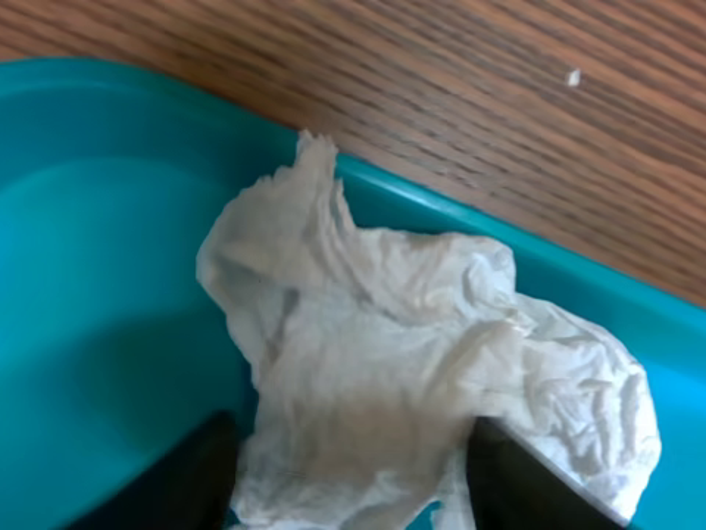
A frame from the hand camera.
Question: What depth does the camera see the spot at pixel <650, 276> at? Use a full sentence.
Answer: In this image, the depth of the spot at pixel <650, 276> is roughly 0.118 m.

Question: Report the depth value at the spot at pixel <599, 317>. Use a full sentence.
Answer: The distance from the camera to the spot at pixel <599, 317> comes out to 0.105 m.

Question: How far into the scene is the spot at pixel <677, 133>, counting from the camera? Use a full sentence.
Answer: The spot at pixel <677, 133> sits 0.115 m from the camera.

Question: The spot at pixel <127, 80> — depth? Use a full sentence.
Answer: The distance from the camera to the spot at pixel <127, 80> is 0.081 m.

Question: What's the camera's distance to the spot at pixel <28, 187>? Use a full sentence.
Answer: The range from the camera to the spot at pixel <28, 187> is 0.093 m.

Question: Find the distance between the spot at pixel <683, 136> and the camera. Use a full sentence.
Answer: The distance between the lens and the spot at pixel <683, 136> is 0.115 m.

